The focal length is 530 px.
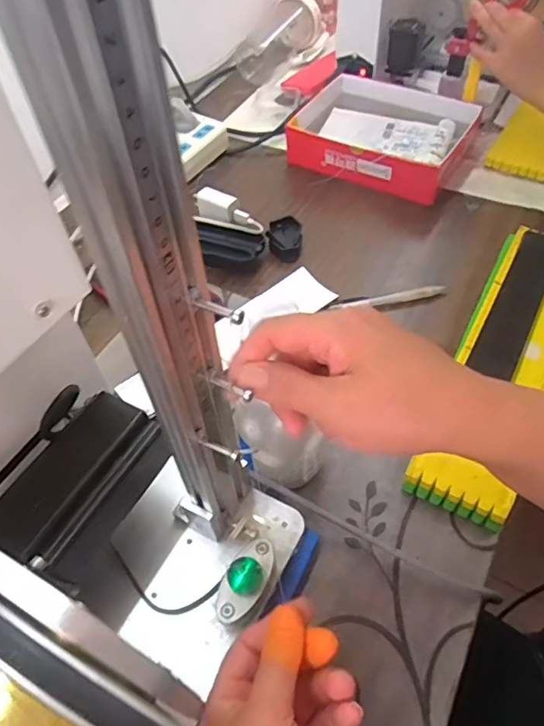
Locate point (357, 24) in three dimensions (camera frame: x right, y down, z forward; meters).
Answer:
(0.118, -0.465, 0.730)

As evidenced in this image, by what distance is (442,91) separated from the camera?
72.1 centimetres

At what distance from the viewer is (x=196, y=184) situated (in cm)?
72.1

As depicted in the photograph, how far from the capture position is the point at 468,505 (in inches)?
15.85

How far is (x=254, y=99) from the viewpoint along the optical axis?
79.9 cm

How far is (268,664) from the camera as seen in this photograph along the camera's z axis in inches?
11.20

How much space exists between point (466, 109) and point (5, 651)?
0.737 m

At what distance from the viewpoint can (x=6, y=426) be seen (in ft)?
1.140

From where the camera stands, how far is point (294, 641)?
0.966 feet

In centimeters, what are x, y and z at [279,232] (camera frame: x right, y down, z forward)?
(0.9, -14.9, 60.9)

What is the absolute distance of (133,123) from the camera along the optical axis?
0.553 ft

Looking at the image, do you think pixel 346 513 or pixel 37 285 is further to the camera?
pixel 346 513

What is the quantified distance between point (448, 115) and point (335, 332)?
1.863 feet

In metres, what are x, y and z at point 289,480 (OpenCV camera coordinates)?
(0.014, 0.091, 0.411)

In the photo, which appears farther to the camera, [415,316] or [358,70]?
[358,70]

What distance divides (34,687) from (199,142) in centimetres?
65.5

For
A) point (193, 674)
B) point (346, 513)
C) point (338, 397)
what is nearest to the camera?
point (338, 397)

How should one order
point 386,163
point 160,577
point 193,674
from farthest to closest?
1. point 386,163
2. point 160,577
3. point 193,674

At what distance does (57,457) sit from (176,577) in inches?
4.72

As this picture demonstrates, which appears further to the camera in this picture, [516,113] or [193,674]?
[516,113]

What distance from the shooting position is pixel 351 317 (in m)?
0.265

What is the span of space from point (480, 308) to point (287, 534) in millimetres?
295

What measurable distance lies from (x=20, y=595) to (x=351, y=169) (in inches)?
23.94
